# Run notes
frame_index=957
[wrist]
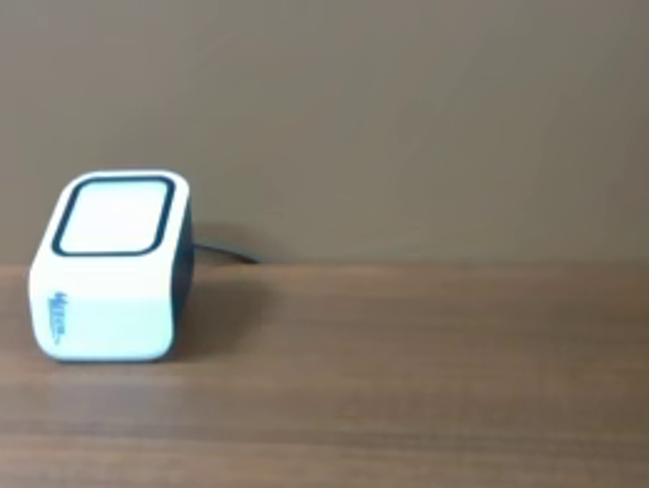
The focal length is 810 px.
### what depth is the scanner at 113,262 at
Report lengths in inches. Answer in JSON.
{"answer_in": 20}

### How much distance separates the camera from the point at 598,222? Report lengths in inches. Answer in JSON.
{"answer_in": 24}

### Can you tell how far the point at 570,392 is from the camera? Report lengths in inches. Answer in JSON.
{"answer_in": 18}

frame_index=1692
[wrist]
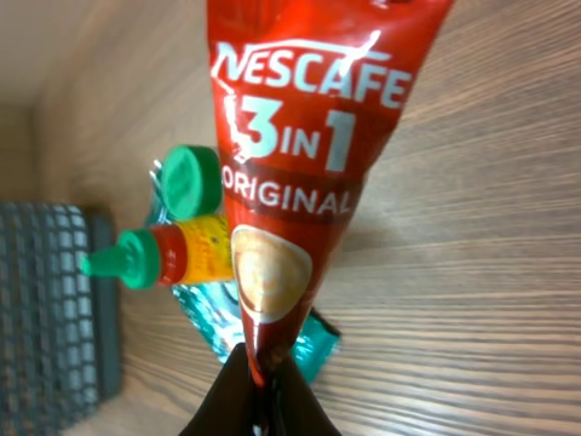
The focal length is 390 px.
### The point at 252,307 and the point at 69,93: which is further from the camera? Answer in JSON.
{"answer": "point at 69,93"}

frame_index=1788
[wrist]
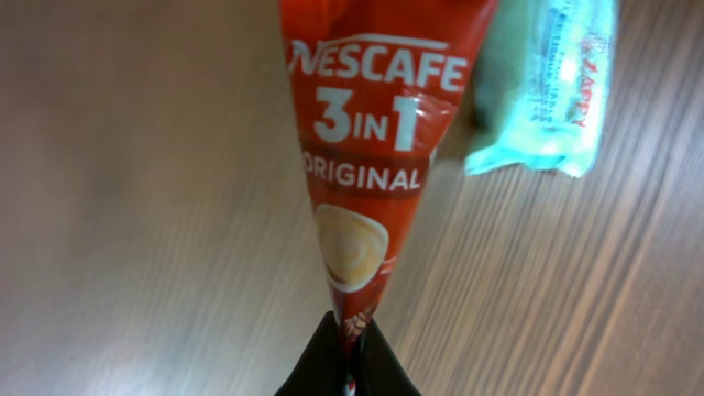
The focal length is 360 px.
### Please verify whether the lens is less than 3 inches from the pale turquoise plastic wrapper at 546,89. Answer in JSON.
{"answer": false}

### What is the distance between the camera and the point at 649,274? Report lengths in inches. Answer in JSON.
{"answer_in": 9}

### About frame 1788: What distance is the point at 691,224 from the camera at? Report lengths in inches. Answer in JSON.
{"answer_in": 10}

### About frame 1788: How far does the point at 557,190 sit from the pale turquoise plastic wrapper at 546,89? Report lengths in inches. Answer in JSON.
{"answer_in": 3}

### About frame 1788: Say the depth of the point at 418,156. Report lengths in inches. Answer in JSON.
{"answer_in": 3}

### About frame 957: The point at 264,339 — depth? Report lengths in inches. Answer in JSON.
{"answer_in": 21}

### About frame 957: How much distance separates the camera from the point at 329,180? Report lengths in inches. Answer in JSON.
{"answer_in": 24}

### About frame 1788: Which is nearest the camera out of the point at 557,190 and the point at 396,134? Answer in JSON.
{"answer": "point at 396,134"}

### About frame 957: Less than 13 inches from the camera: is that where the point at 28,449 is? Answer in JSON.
{"answer": false}

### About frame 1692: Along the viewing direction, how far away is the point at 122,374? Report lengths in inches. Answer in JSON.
{"answer_in": 24}

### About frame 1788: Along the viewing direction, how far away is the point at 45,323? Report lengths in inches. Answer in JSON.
{"answer_in": 6}

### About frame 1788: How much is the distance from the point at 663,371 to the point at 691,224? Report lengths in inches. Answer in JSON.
{"answer_in": 4}

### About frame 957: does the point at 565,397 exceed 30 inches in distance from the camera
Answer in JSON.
{"answer": false}

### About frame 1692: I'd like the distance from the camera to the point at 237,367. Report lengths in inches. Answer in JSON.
{"answer_in": 3}

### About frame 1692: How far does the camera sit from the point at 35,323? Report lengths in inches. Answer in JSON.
{"answer_in": 21}

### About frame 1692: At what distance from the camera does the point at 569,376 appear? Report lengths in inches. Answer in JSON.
{"answer_in": 9}

